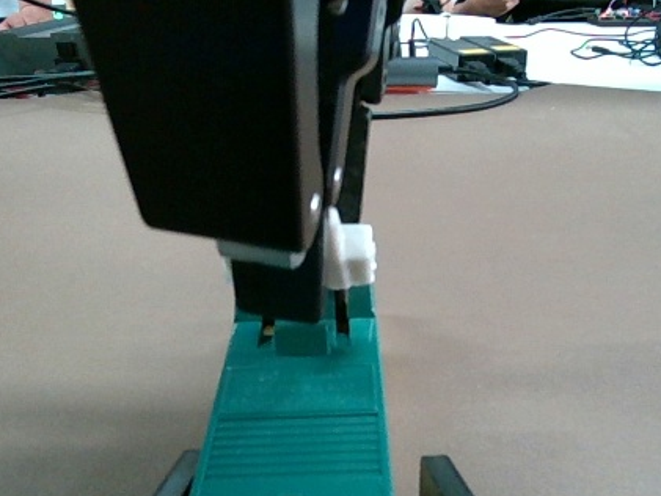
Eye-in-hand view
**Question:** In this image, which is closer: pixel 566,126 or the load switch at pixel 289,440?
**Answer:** The load switch at pixel 289,440 is the nearer one.

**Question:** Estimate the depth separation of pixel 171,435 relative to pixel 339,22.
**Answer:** by 69 millimeters

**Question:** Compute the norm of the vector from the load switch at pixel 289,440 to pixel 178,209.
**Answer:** Around 61 millimeters.

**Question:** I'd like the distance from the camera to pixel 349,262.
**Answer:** 160 millimeters or so.

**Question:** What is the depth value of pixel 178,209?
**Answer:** About 107 millimeters from the camera.

